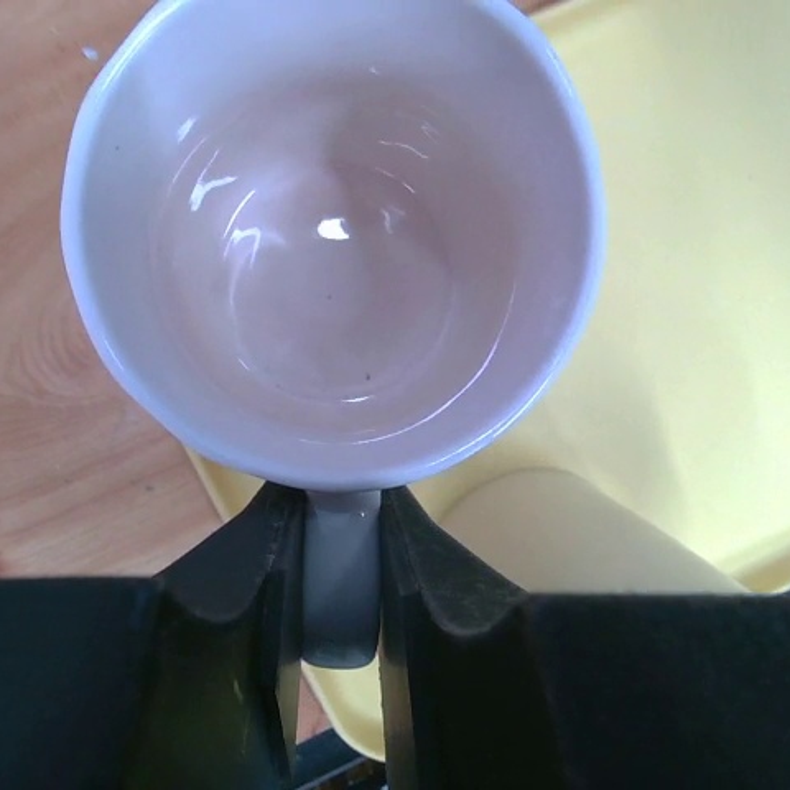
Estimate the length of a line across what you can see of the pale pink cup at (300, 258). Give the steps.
True size ≈ 8.2 cm
Endpoints: (79, 113), (526, 408)
Size in the image = √((526 - 79)² + (408 - 113)²) = 536 px
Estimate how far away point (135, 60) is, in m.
0.100
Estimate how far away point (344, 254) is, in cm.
13.8
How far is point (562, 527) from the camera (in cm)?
18.4
